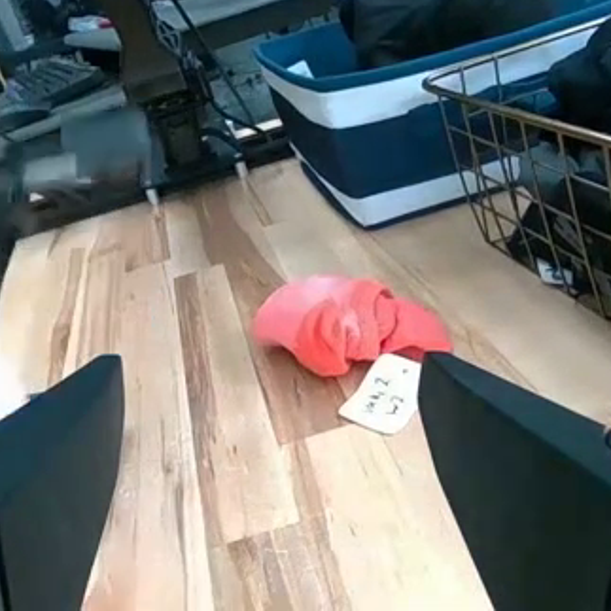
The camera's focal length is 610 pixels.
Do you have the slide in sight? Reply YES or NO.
NO
